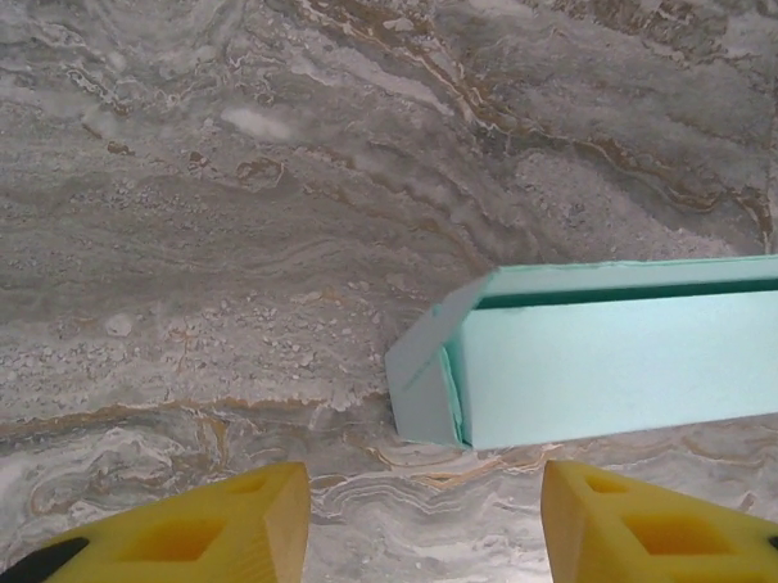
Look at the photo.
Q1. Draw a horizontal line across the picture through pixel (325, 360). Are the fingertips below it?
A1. Yes.

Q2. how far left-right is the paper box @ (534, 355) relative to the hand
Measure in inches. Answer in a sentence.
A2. The left/right displacement of the paper box @ (534, 355) relative to the tool tip is 1.3 inches right.

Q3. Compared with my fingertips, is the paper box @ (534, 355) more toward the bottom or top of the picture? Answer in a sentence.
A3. The paper box @ (534, 355) is closer to the top edge than the fingertips.

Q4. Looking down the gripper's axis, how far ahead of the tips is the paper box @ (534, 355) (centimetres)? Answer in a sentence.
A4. Depth-wise, along the approach, the paper box @ (534, 355) lies in front of the fingers by 5.6 centimetres.

